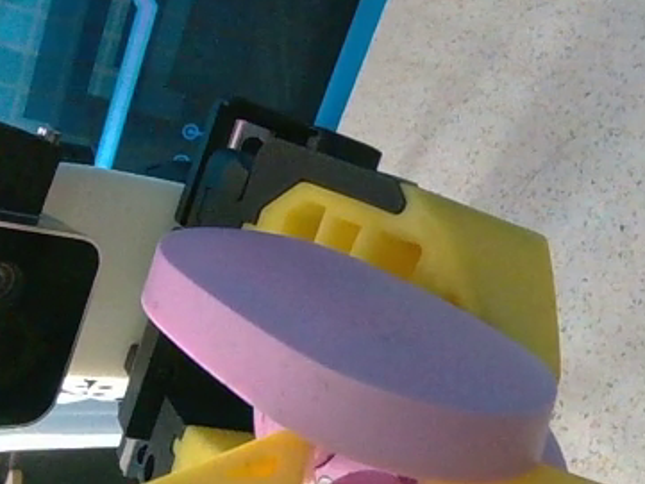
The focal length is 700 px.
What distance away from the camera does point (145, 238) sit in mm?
174

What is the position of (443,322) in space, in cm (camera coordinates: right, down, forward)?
(1.6, 1.0, 9.1)

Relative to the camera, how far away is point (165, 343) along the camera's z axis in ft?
0.531

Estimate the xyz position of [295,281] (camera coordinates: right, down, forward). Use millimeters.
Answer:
(-3, 5, 92)

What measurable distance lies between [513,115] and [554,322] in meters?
0.417

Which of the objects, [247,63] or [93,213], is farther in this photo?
[247,63]

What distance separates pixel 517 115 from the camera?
19.92 inches

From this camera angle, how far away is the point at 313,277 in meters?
0.094

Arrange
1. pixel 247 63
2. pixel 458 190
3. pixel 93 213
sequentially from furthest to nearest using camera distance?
1. pixel 247 63
2. pixel 458 190
3. pixel 93 213

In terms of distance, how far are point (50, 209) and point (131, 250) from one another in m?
0.022

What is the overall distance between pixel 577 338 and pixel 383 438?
39.0cm

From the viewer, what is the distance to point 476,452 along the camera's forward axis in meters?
0.073

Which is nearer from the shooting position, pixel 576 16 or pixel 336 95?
pixel 576 16

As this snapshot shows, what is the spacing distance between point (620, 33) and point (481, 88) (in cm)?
13.2

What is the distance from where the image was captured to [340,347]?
0.077 m

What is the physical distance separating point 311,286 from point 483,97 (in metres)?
0.485

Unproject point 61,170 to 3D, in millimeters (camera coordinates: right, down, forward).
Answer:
(-58, -16, 159)

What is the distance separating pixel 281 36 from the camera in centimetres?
75.9

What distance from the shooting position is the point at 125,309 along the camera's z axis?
17.4 cm

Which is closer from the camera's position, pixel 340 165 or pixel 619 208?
pixel 340 165

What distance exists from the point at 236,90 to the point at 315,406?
0.727 metres

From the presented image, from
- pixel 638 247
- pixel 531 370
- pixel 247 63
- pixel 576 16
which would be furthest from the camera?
pixel 247 63

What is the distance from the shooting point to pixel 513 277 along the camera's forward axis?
0.392ft
